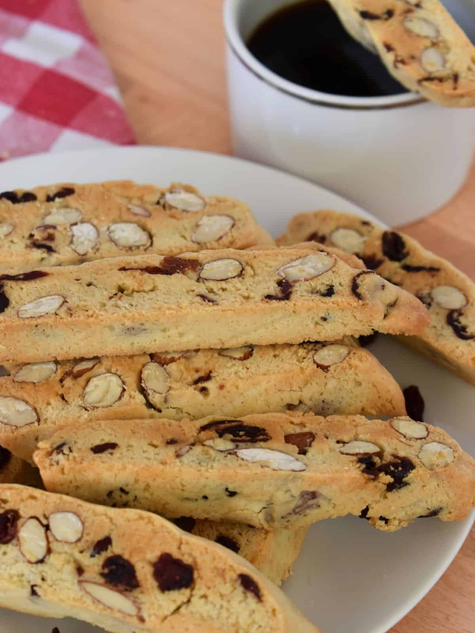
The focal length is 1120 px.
Q: Planning a pinch grasp on the dried cranberry piece at <170, 266>: how wide is it (inches)?
A: 0.2
Q: What is the real-world size of the dried cranberry piece at <170, 266> at its longest (inches)?
A: 1.0
Q: Checking: how far is the biscotti slice at <252, 543> from my camera right now (inches)?
A: 13.5
